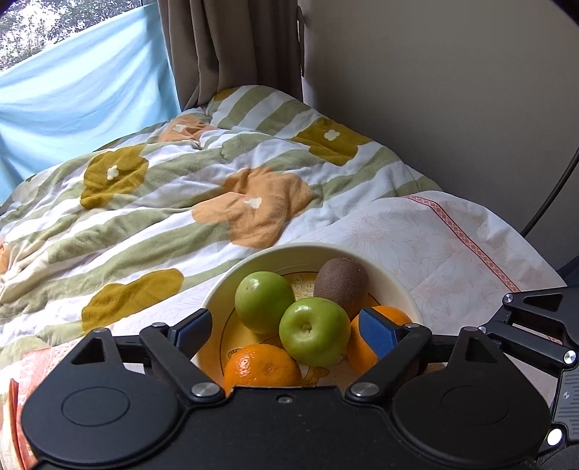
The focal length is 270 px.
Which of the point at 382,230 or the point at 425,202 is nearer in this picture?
the point at 382,230

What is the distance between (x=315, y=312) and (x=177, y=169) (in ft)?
2.02

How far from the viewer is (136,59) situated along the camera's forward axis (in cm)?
86.3

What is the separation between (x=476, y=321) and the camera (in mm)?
242

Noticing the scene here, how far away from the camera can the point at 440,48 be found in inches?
21.51

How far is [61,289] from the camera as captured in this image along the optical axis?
0.48 metres

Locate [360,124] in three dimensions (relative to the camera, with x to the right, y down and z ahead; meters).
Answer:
(0.317, -0.537, 1.026)

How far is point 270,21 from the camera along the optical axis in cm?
87.9

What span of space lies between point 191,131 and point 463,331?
1.01 metres

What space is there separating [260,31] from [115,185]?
0.91 meters

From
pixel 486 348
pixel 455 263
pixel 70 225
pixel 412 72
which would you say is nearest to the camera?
pixel 486 348

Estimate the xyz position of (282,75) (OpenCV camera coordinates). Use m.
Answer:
(-0.018, -0.865, 1.124)

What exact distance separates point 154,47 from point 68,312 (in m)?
1.15

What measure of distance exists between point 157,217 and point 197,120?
0.54m

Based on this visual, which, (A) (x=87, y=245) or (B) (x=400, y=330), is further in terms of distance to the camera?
(A) (x=87, y=245)

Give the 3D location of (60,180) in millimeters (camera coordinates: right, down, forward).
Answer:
(-793, -248, 678)

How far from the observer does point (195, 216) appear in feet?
1.91

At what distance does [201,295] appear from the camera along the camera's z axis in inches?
11.29

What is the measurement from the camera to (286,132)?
0.87 meters

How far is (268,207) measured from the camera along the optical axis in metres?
0.60

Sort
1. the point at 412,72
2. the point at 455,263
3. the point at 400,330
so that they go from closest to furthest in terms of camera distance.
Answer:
the point at 400,330 → the point at 455,263 → the point at 412,72

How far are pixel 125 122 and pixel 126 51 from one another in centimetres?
36.6
